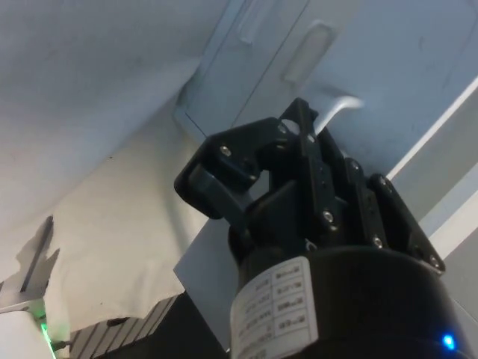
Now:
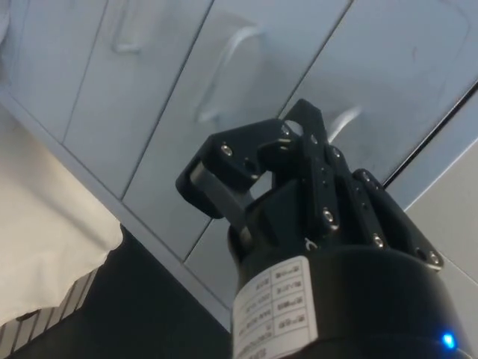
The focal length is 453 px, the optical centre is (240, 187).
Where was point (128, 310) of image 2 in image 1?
[193, 345]
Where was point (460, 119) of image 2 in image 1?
out of view
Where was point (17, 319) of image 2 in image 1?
[107, 323]
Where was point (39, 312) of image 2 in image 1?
[123, 324]
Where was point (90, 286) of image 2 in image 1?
[165, 314]
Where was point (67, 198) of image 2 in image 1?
[182, 214]
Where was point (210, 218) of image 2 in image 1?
hidden
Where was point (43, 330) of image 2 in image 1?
[118, 347]
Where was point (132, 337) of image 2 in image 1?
out of view
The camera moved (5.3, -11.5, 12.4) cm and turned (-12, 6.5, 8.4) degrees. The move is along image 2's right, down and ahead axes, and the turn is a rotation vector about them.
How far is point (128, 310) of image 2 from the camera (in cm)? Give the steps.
Same point in image 1: (193, 345)
Lens distortion: small
Without the rotation = (193, 345) rotated by (12, -6.5, -8.4) degrees = (160, 255)
Parallax in y = 255 - 310 = -55 px
Pixels from centre = 255 - 187 = 68 px
Depth = (focal length * move down - pixels from centre * move ahead) / parallax = (453 * (-11.5) - 68 * 12.4) / (-55) = (-5209.5 - 843.2) / (-55) = -6052.7 / (-55) = 110.0 cm
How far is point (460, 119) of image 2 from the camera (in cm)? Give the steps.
Same point in image 1: out of view, so can't triangulate
Depth ≈ 22.9 cm
